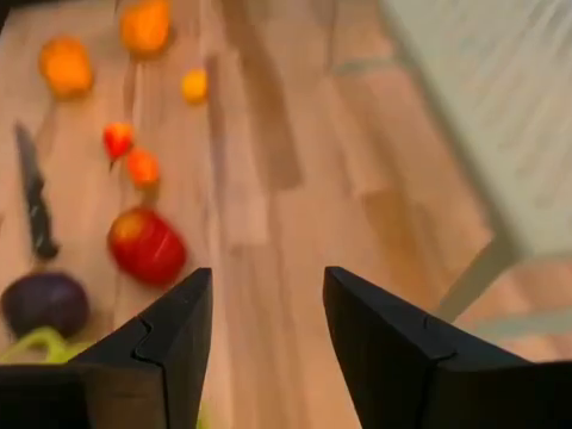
the fruit at pixel (x=147, y=246) forward distance from tips along the tool axis: 17 centimeters
left/right shift for the fruit at pixel (x=147, y=246): Left by 8 centimeters
TCP to the black-handled knife at pixel (x=41, y=222) along tool axis: 25 centimeters
L/R of the black-handled knife at pixel (x=41, y=222) w.r.t. gripper: Left
